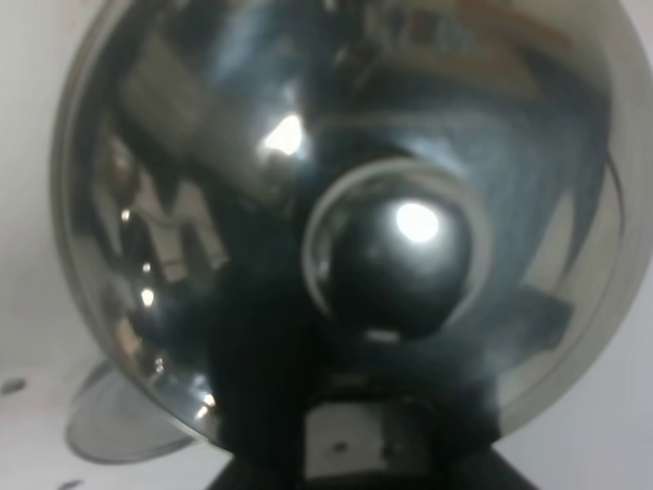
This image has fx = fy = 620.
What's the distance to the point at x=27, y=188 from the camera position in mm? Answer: 198
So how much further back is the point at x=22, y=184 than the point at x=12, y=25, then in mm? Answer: 34
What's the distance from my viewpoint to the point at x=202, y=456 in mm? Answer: 405
